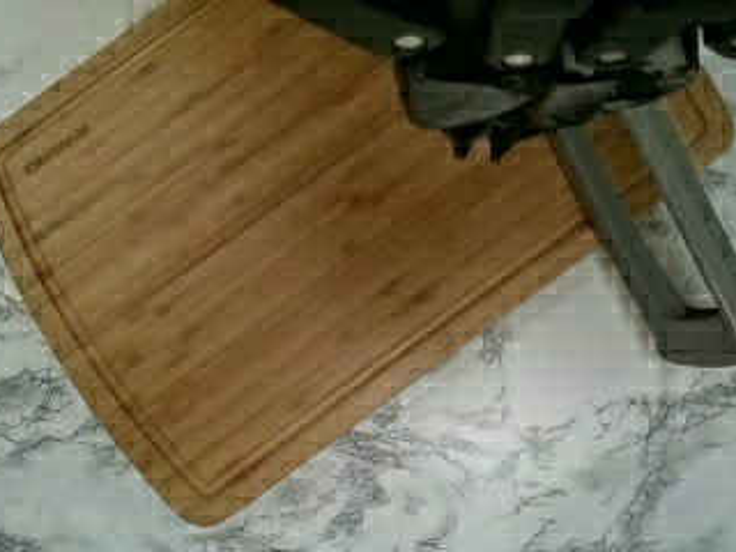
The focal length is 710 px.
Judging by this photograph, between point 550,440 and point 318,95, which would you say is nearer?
point 550,440

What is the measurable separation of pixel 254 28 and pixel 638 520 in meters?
0.379

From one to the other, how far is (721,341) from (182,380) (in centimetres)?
29.8

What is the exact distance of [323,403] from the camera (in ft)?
1.373

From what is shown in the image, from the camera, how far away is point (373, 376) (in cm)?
41.8

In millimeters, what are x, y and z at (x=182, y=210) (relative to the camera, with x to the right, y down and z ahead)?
(-117, -41, 447)

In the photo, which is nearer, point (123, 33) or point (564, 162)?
point (564, 162)

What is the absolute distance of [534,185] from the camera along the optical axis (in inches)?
16.72

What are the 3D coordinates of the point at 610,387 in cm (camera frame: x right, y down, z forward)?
(14.2, 6.5, 41.9)

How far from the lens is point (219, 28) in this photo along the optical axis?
1.521 feet

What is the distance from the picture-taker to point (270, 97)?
0.452 meters

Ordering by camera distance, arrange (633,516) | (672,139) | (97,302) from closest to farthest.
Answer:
(672,139), (633,516), (97,302)

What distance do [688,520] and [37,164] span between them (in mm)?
452

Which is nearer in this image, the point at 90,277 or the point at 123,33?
the point at 90,277

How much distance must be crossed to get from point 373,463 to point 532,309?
5.24 inches

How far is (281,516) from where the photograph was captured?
0.429m

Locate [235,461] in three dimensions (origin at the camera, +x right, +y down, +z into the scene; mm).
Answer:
(-78, 109, 419)

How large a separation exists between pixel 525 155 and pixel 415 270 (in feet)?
0.315

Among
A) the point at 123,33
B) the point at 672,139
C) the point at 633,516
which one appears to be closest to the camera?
the point at 672,139

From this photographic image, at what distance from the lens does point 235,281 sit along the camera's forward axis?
436mm

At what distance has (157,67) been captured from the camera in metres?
0.464

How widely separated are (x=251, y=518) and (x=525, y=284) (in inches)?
8.50

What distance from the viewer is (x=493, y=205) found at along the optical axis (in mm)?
425
